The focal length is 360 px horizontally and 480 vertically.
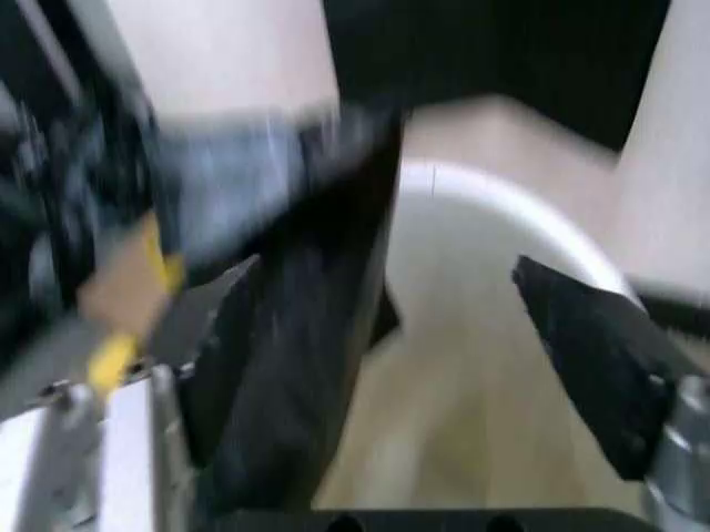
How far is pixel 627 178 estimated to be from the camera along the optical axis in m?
0.366

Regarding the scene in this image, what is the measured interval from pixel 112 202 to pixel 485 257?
2.812ft

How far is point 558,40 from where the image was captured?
0.305 metres

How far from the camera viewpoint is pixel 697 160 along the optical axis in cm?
33.0

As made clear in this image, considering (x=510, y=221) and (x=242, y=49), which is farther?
(x=242, y=49)

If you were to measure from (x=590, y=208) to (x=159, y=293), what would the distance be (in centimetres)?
64.1

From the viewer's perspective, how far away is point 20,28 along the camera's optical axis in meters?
0.799

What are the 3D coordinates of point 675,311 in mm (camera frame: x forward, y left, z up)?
(413, -375, -37)

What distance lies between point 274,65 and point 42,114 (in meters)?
0.731

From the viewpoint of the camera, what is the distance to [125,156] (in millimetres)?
865

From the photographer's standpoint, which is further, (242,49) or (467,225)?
(242,49)

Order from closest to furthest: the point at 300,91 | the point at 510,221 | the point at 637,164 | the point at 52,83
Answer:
the point at 510,221 → the point at 637,164 → the point at 300,91 → the point at 52,83

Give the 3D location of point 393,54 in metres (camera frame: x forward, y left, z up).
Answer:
(0.370, -0.043, 0.166)

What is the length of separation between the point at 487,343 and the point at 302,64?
36.0cm

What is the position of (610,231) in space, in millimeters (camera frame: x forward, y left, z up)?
(402, -292, 33)

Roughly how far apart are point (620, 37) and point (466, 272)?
179mm

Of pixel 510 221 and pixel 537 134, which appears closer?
pixel 510 221

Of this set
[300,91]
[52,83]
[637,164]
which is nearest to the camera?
[637,164]

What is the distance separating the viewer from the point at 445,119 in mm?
424

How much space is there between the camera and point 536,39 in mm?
318

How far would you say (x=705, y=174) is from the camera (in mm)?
333

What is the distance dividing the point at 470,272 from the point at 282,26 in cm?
35.3

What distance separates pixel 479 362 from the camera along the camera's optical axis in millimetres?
286
